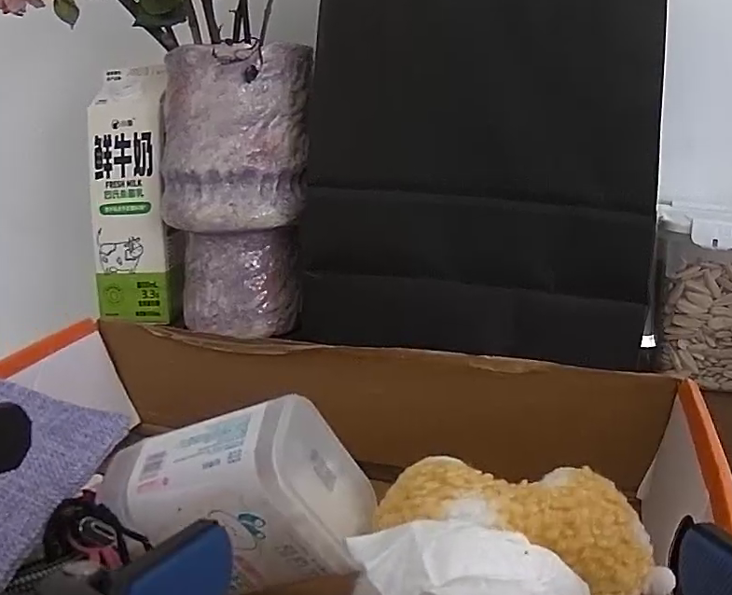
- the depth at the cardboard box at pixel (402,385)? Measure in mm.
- 338 mm
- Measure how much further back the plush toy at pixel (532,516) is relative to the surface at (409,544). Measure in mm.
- 48 mm
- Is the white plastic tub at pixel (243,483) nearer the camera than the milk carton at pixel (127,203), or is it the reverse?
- the white plastic tub
